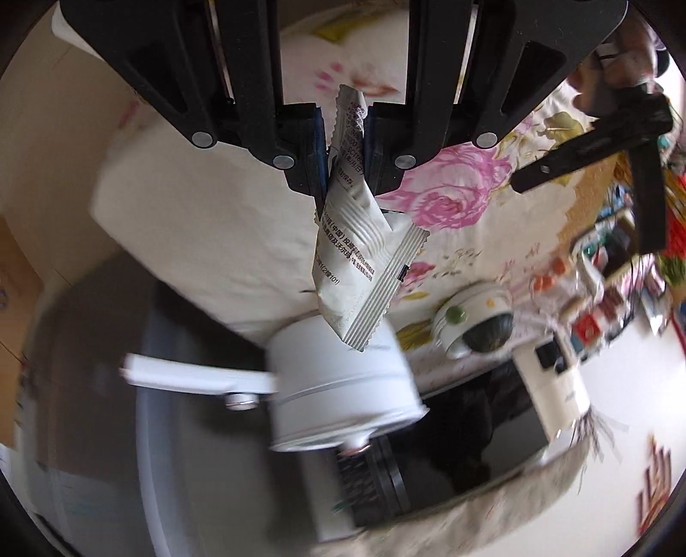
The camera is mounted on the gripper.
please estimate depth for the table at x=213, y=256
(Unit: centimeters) 25.7
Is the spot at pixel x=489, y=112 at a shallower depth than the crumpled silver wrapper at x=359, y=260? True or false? true
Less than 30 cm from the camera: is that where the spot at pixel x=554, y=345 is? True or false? false
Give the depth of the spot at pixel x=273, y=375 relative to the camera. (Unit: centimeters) 34.3
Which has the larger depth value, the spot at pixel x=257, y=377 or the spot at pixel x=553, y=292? spot at pixel x=553, y=292
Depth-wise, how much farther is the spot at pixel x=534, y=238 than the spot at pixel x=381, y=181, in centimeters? 29.8
